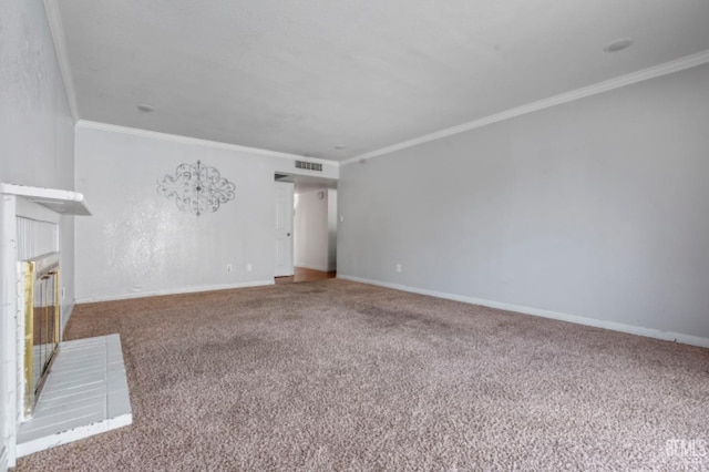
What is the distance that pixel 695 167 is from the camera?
115 inches

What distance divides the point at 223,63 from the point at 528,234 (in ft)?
12.1

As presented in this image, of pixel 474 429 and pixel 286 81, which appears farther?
pixel 286 81

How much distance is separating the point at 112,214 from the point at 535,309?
563 centimetres

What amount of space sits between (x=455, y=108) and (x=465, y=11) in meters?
1.83

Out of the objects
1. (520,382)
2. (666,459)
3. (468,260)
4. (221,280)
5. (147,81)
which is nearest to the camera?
(666,459)

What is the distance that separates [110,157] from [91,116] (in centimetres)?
57

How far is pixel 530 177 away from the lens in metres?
4.00

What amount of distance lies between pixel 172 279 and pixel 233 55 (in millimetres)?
3614

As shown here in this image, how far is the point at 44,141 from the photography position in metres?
2.25

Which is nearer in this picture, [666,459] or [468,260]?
[666,459]

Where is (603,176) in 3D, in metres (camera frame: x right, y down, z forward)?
(2.51, -0.60, 3.43)

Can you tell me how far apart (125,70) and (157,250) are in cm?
273

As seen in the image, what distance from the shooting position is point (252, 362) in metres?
2.40

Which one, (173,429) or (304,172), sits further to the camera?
(304,172)

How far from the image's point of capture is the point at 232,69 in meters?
3.09

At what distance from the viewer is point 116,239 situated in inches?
186

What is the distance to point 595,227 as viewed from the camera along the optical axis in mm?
3477

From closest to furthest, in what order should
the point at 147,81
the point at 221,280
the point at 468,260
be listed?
the point at 147,81 < the point at 468,260 < the point at 221,280

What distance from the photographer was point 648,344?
2.92 meters

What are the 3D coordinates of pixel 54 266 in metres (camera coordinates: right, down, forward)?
(-1.93, 0.20, 2.19)

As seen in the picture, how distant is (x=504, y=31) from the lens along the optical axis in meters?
2.51

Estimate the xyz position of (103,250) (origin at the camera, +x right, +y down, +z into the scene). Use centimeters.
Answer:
(-343, 20, 465)
